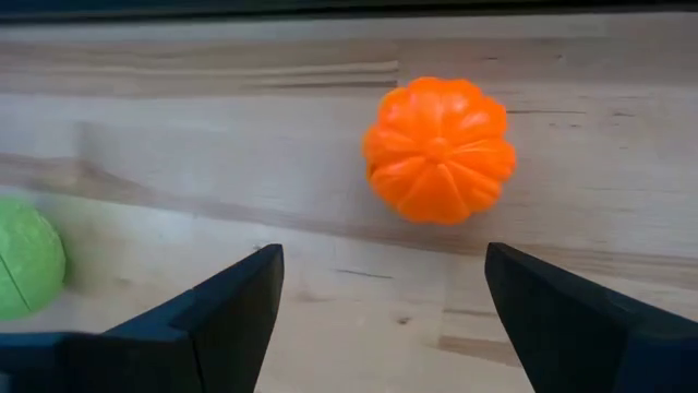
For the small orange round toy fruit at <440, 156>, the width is 0.050 m.
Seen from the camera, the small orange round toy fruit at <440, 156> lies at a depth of 0.111 m.
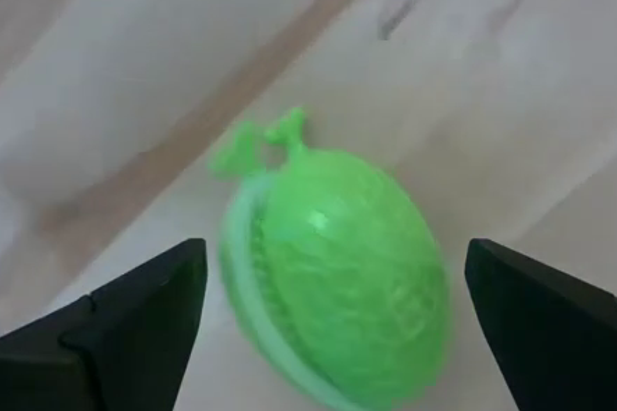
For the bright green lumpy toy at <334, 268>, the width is 0.060 m.
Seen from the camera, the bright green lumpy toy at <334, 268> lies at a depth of 0.118 m.
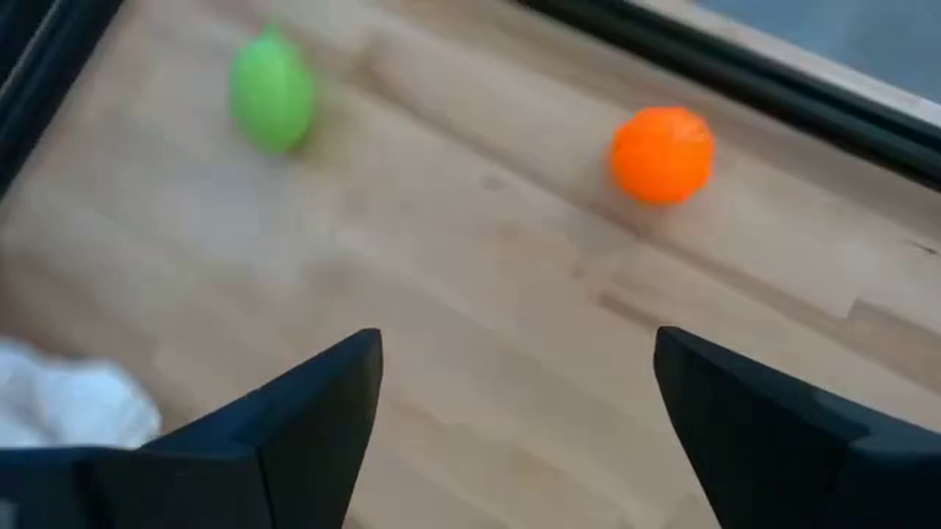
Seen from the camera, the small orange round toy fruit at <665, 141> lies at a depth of 0.240 m.
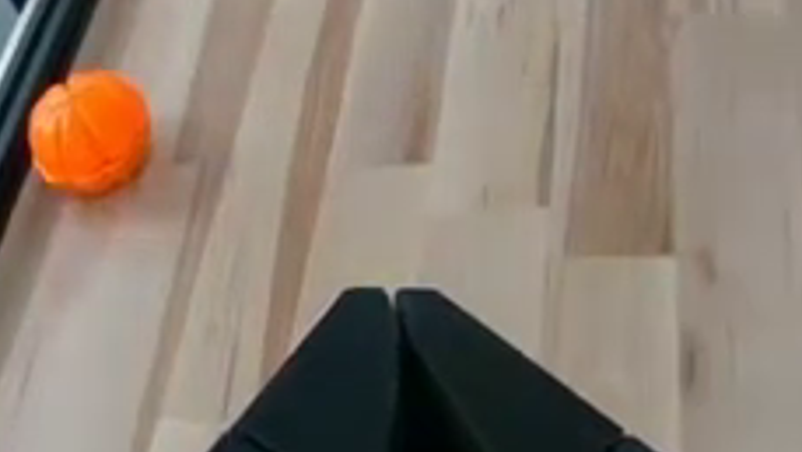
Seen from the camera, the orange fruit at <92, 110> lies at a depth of 0.469 m.
